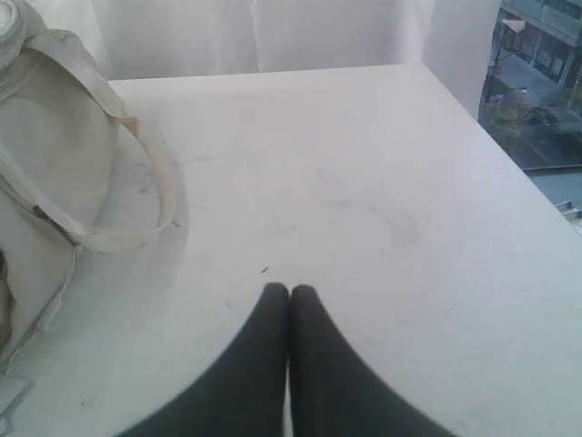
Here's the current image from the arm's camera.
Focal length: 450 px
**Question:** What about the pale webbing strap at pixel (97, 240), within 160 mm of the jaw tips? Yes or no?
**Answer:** no

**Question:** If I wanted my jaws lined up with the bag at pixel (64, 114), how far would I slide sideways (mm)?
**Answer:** 171 mm to the left

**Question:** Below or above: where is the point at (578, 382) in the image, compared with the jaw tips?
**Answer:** below

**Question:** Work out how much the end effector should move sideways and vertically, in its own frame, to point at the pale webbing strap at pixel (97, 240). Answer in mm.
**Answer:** 141 mm to the left / 75 mm down

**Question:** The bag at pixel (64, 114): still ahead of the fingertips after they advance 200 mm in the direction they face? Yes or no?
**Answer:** yes

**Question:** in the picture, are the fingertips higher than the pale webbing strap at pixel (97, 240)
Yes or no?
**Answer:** no

